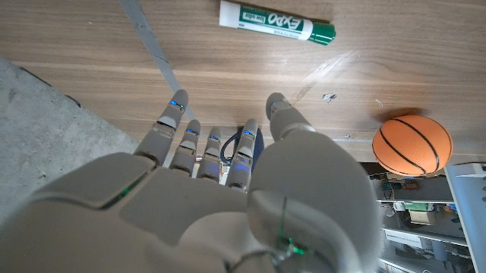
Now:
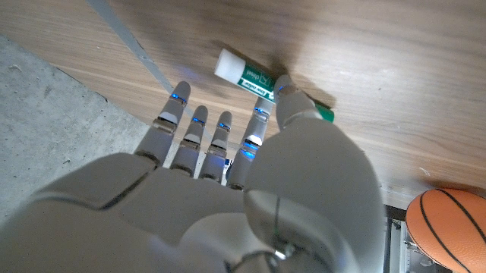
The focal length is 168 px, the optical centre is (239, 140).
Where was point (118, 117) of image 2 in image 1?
[93, 124]
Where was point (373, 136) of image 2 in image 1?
[341, 73]
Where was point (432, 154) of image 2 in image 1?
[382, 80]
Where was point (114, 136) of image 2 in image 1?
[91, 146]
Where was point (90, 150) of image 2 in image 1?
[67, 162]
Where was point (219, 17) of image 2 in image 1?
out of view
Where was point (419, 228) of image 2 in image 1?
[384, 151]
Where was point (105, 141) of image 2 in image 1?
[82, 151]
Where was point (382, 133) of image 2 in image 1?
[348, 68]
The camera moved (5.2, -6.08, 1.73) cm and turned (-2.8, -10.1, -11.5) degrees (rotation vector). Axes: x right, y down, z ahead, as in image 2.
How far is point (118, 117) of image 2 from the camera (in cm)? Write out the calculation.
Match in image 1: (93, 124)
Lens distortion: small
Without the rotation = (93, 124) rotated by (2.8, 10.1, 11.5) degrees = (143, 95)
Shift in x = 143 - 118 = 25 px
Pixels from centre = 143 - 239 = -96 px
Depth = (focal length * move right - pixels from centre * move ahead) / shift = (168 * 5.2 - (-96) * 1.73) / 25 = (873.6 - (-166.08)) / 25 = 1039.68 / 25 = 41.6 cm
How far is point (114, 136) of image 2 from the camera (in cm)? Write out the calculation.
Match in image 1: (91, 146)
Lens distortion: small
Without the rotation = (91, 146) rotated by (2.8, 10.1, 11.5) degrees = (139, 114)
Shift in x = 139 - 114 = 25 px
Pixels from centre = 139 - 239 = -100 px
Depth = (focal length * move right - pixels from centre * move ahead) / shift = (168 * 5.2 - (-100) * 1.73) / 25 = (873.6 - (-173)) / 25 = 1046.6 / 25 = 41.9 cm
